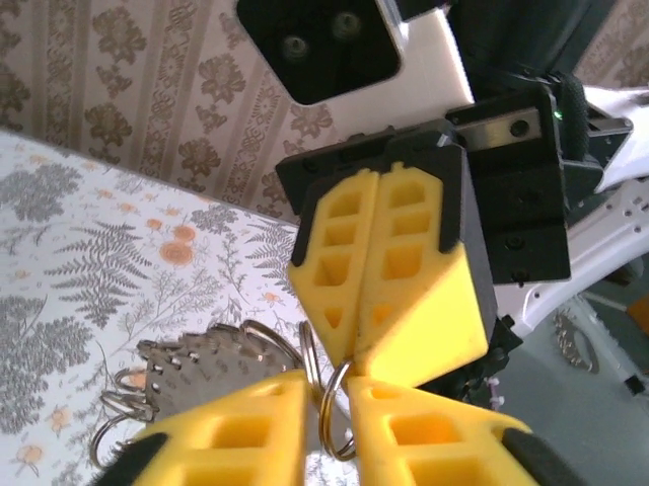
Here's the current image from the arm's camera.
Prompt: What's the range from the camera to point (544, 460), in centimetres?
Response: Approximately 5.6 centimetres.

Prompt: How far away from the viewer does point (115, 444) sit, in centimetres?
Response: Its depth is about 31.5 centimetres.

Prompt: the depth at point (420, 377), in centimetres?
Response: 9.7 centimetres.

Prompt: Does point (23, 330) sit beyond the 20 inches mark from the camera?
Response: No

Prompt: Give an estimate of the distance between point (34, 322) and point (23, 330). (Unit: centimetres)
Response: Close to 1.1 centimetres.

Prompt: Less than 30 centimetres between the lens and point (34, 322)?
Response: No

